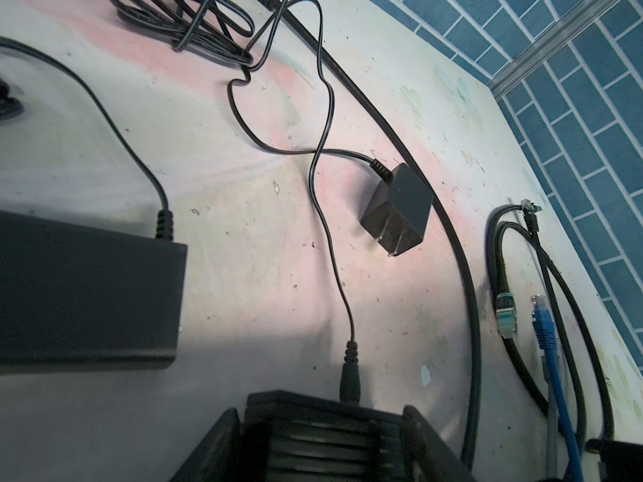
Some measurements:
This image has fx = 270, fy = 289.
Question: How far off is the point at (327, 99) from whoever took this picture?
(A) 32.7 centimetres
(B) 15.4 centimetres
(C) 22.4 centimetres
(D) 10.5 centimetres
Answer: (C)

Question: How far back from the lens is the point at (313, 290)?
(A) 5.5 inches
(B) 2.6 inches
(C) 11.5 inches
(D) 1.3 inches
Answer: (A)

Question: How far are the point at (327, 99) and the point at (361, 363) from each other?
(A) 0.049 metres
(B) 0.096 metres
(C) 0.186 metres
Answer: (C)

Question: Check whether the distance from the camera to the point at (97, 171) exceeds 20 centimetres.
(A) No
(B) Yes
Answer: (A)

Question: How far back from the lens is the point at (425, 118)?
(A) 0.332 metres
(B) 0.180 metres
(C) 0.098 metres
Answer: (A)

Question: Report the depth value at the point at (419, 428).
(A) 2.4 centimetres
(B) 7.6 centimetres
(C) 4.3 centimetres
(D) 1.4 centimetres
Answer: (B)

